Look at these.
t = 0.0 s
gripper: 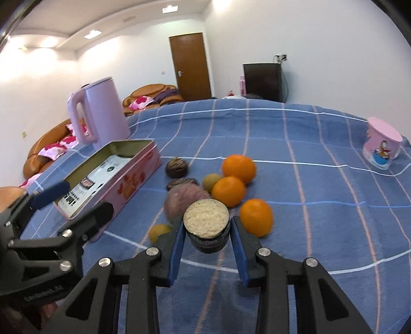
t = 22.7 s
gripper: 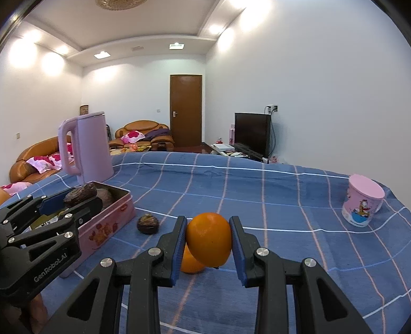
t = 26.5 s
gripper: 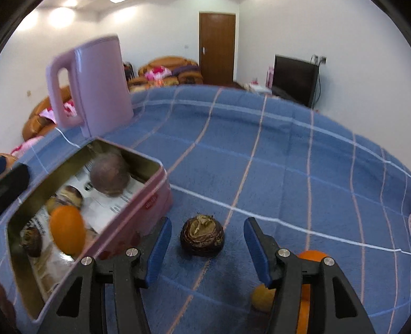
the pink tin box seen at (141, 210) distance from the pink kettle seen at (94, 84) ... 27.9 cm
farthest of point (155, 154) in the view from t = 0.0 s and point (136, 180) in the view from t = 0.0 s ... point (155, 154) in the view from t = 0.0 s
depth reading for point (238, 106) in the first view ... 38.6 cm
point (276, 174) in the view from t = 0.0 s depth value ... 22.8 cm
